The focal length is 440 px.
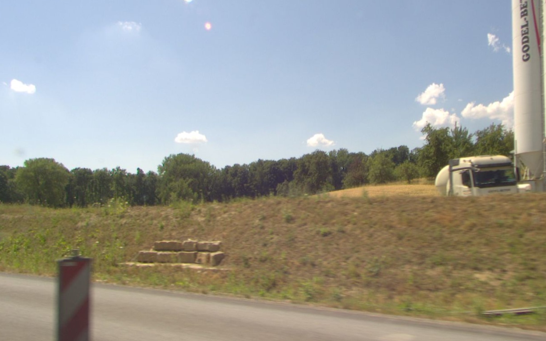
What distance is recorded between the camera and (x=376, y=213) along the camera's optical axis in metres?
13.6

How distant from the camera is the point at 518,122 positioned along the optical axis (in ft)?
102

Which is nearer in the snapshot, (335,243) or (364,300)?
(364,300)

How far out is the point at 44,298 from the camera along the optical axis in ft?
28.7

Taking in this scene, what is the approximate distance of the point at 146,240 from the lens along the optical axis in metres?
17.2

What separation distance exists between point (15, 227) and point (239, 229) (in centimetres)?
1491

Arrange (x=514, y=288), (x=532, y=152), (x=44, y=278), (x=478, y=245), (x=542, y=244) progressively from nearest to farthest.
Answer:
(x=514, y=288) < (x=542, y=244) < (x=478, y=245) < (x=44, y=278) < (x=532, y=152)

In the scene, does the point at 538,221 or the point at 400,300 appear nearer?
the point at 400,300

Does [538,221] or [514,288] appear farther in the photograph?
[538,221]

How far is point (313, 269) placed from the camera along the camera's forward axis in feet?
39.2

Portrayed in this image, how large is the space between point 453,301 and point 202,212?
432 inches

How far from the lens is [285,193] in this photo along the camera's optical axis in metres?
16.7

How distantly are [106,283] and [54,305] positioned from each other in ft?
10.3

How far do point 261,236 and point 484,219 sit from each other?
6.79 m

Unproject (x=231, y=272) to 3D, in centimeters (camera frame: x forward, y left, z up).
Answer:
(1300, 124, -291)

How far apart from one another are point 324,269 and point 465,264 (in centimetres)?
359

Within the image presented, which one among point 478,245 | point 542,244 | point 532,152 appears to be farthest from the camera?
point 532,152

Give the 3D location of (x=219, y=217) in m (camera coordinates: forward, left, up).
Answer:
(16.89, 2.03, -1.75)

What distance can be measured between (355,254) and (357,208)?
2.56 metres

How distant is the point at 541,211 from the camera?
11.1m

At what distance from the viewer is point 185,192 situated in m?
19.8

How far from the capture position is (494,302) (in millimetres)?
8667

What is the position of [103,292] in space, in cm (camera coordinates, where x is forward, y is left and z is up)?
(965, 371, -256)
